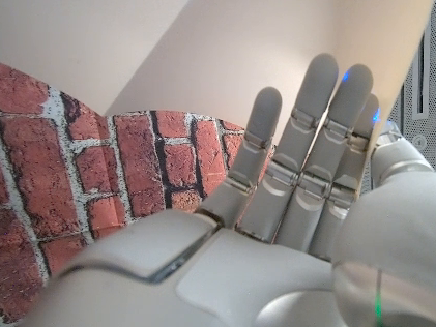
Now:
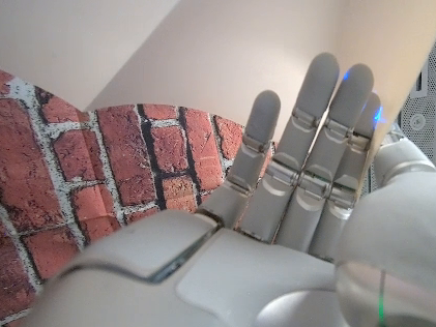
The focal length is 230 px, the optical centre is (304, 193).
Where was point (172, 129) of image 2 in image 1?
[183, 147]
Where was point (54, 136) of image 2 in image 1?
[77, 151]
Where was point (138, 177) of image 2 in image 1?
[149, 190]
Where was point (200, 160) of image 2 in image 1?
[207, 176]
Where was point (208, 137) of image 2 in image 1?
[216, 154]
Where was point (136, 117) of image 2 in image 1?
[151, 135]
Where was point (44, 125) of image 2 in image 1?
[69, 142]
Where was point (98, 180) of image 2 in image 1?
[113, 192]
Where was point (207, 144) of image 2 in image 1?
[215, 161]
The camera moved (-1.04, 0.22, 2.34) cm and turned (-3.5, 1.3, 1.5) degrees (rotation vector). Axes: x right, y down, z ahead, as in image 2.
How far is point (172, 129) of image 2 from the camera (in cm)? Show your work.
Match in image 1: (183, 147)
Lens distortion: small, but non-square pixels can throw off triangulation
Depth ≈ 46.6 cm
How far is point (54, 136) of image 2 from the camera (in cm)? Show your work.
Match in image 1: (77, 151)
Lens distortion: small
Without the rotation = (77, 151) rotated by (3.5, -1.3, -1.5) degrees = (62, 141)
Disparity in x = 62 - 54 = 8 px, too small to triangulate
Depth ≈ 37.1 cm
